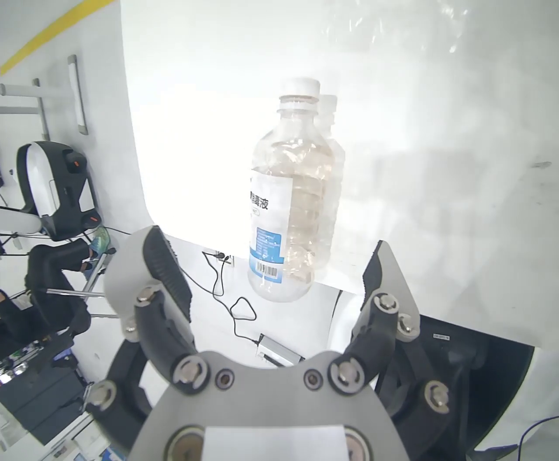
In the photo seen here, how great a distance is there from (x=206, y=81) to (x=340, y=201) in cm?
18.9

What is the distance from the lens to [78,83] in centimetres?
119.0

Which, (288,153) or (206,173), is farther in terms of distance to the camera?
(206,173)

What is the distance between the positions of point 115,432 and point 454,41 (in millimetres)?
268

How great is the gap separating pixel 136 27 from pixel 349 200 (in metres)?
0.325

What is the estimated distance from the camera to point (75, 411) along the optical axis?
11.199 feet

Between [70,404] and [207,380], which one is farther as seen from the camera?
[70,404]

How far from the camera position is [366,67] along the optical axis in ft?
0.507

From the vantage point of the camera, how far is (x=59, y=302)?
4.076 feet

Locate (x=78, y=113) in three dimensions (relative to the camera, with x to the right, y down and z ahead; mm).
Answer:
(-1257, -773, 1258)

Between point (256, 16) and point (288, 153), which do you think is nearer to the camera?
point (288, 153)

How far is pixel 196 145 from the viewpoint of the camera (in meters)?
0.249

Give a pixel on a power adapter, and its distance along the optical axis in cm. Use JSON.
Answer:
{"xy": [279, 353], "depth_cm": 115.4}

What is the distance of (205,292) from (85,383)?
4.584 m

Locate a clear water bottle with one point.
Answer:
[291,196]

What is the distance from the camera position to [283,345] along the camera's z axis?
1.175 m

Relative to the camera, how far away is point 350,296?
570 mm

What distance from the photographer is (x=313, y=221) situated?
0.174m

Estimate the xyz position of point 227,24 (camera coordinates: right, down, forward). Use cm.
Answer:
(-4.3, -19.8, 18.7)
